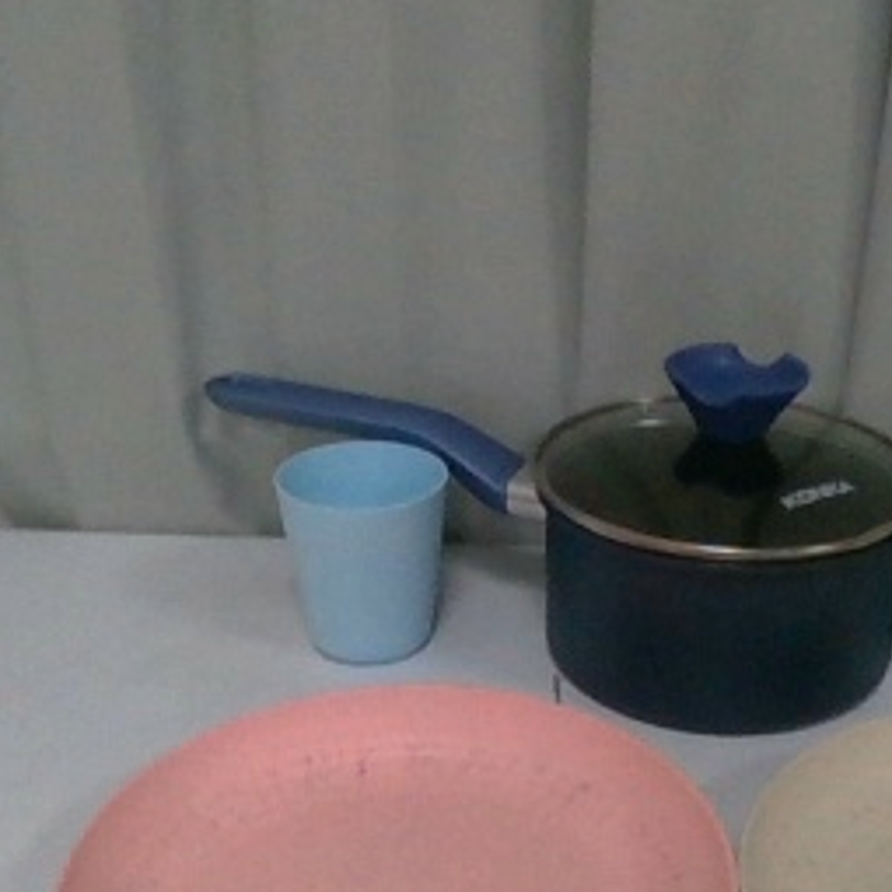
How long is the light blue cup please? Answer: 103 mm.
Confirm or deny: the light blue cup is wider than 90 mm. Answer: No.
